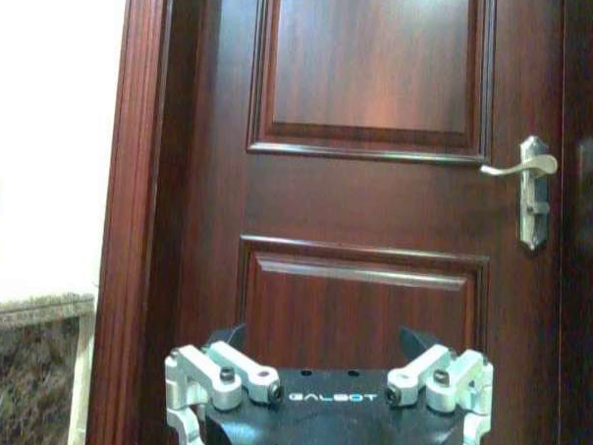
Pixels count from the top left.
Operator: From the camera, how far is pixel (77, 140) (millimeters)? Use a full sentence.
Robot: Seen from the camera, pixel (77, 140) lies at a depth of 565 mm.
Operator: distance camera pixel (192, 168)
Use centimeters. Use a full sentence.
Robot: Looking through the camera, pixel (192, 168) is about 62.4 cm away.
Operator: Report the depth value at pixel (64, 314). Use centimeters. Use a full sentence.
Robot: In camera coordinates, pixel (64, 314) has a depth of 44.8 cm.
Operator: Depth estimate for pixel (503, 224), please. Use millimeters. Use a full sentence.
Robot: Seen from the camera, pixel (503, 224) lies at a depth of 540 mm.
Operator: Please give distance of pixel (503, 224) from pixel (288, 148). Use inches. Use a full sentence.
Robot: The distance of pixel (503, 224) from pixel (288, 148) is about 15.5 in.
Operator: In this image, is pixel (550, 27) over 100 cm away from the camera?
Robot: no
